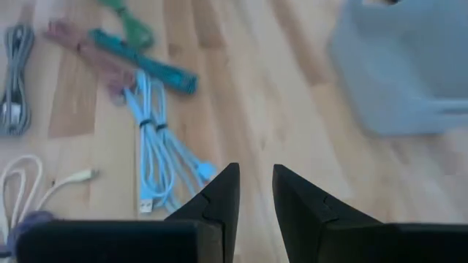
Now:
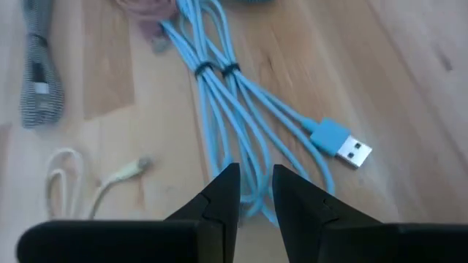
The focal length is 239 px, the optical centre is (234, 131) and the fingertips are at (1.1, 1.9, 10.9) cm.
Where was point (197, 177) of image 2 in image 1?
[129, 186]
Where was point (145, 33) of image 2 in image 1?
[110, 92]
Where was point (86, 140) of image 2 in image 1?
[47, 152]
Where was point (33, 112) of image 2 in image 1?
[6, 126]
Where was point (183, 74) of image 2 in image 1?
[131, 123]
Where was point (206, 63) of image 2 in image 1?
[148, 120]
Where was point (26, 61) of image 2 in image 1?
[6, 88]
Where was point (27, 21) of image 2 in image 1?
[11, 57]
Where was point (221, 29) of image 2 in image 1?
[161, 103]
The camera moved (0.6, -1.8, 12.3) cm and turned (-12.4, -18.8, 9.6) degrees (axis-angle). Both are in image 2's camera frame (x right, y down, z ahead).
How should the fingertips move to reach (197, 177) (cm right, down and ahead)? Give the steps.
Match in image 1: (129, 186)
Lens distortion: small
Corrected for the turn = (129, 186) rotated by (12.4, 18.8, -9.6) degrees = (220, 140)
Shift in y = 140 - 177 = -37 px
Pixels from centre = 140 - 131 = 9 px
Depth = (focal length * move down - pixels from centre * move ahead) / shift = (239 * (-1.8) - 9 * 12.3) / (-37) = (-430.2 - 110.7) / (-37) = -540.9 / (-37) = 14.6 cm
Right of the camera = (x - centre x) * depth / focal length = (197 - 234) * 14.6 / 239 = -2.3 cm
Down from the camera = (y - centre y) * depth / focal length = (177 - 131) * 14.6 / 239 = 2.8 cm
Offset = (right, down, depth) - fingertips = (-2.3, 2.8, 14.6) - (1.1, 1.9, 10.9) = (-3.4, 0.9, 3.7) cm
Would the fingertips close on that exact spot? no
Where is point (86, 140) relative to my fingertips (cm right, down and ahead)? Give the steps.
Match in image 1: (47, 152)
Lens distortion: small
Corrected for the turn = (47, 152) rotated by (12.4, 18.8, -9.6) degrees = (152, 121)
Shift in x = 152 - 86 = 66 px
Pixels from centre = 152 - 234 = -82 px
Depth = (focal length * move right - pixels from centre * move ahead) / shift = (239 * 0.6 - (-82) * 12.3) / 66 = (143.4 - (-1008.6)) / 66 = 1152 / 66 = 17.5 cm
Right of the camera = (x - centre x) * depth / focal length = (86 - 234) * 17.5 / 239 = -10.8 cm
Down from the camera = (y - centre y) * depth / focal length = (140 - 131) * 17.5 / 239 = 0.7 cm
Offset = (right, down, depth) - fingertips = (-10.8, 0.7, 17.5) - (1.1, 1.9, 10.9) = (-11.9, -1.2, 6.6) cm
Would the fingertips close on that exact spot? no
